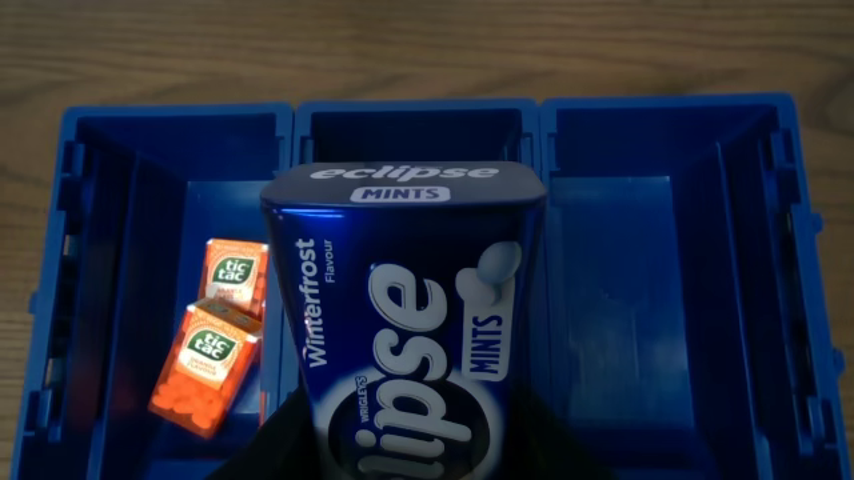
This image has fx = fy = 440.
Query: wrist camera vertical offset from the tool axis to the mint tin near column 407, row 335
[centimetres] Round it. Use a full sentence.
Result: In the gripper's frame, the mint tin near column 407, row 335 sits relative to its pointing line, up or down, at 3 cm up.
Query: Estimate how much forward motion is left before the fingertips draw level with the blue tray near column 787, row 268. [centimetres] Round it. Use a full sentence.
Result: The fingertips would come level with the blue tray near column 787, row 268 after a forward move of 7 cm.
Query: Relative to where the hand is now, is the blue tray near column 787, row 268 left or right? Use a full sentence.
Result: The blue tray near column 787, row 268 is positioned to the gripper's right.
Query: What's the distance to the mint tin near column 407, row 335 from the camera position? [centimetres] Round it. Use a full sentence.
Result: Seen from the camera, the mint tin near column 407, row 335 lies at a depth of 6 cm.
